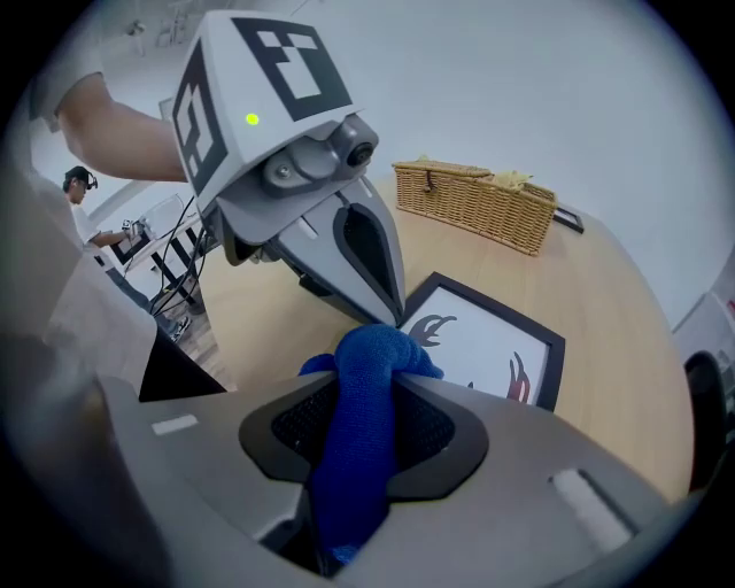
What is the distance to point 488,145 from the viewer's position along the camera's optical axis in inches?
20.52

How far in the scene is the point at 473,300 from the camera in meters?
0.156

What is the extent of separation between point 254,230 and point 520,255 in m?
0.324

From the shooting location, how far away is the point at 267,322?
0.577 ft

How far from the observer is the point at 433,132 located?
2.054 ft

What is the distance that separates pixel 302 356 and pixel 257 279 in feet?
0.523

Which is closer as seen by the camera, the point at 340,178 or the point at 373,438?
the point at 373,438

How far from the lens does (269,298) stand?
0.204 m

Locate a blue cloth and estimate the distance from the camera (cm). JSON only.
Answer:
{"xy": [371, 378], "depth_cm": 8.8}

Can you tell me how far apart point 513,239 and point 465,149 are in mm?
693

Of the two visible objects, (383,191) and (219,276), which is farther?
(383,191)

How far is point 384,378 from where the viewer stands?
0.091 meters

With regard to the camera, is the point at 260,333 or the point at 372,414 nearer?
the point at 372,414

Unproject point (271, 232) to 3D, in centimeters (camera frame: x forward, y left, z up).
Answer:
(7.0, 4.2, 2.5)

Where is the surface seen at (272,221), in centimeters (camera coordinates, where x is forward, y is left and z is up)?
(7.0, 4.2, 3.0)

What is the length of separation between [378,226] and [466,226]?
0.779 feet

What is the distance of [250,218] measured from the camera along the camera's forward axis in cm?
6.3

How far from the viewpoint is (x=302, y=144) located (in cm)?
6.5
